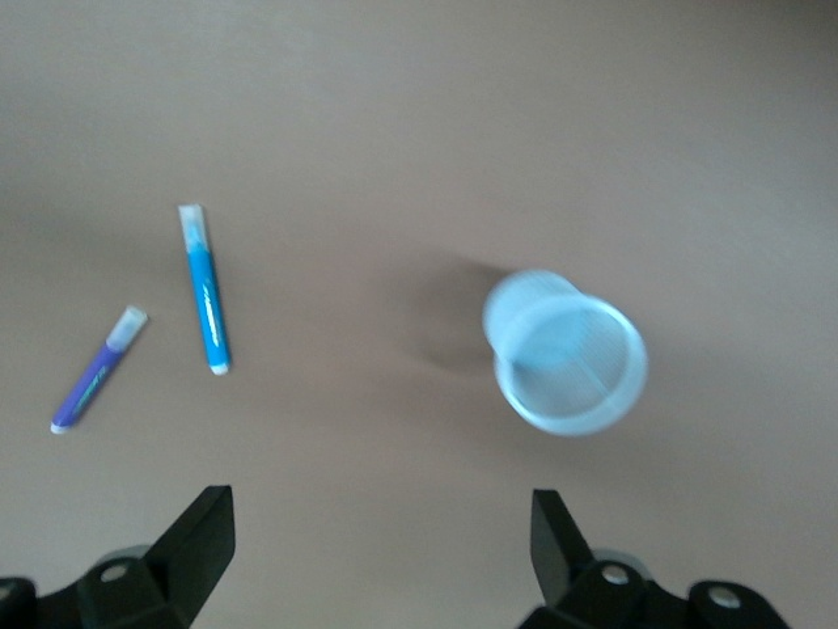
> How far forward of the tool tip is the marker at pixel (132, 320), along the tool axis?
Depth-wise, along the approach, the marker at pixel (132, 320) lies in front of the fingers by 0.244 m.
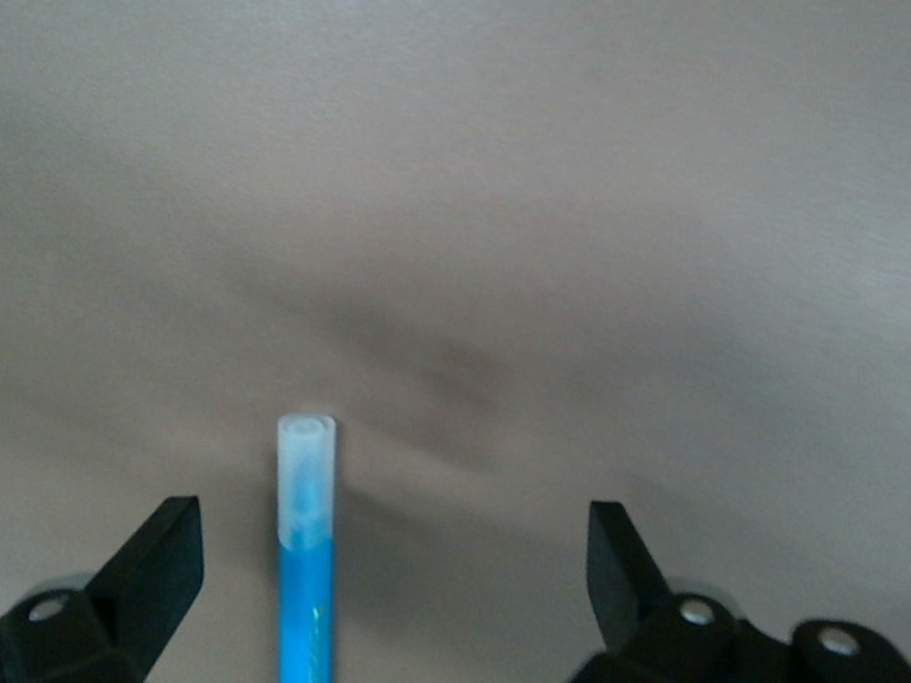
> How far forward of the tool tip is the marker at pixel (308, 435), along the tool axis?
Depth-wise, along the approach, the marker at pixel (308, 435) lies in front of the fingers by 0.020 m.
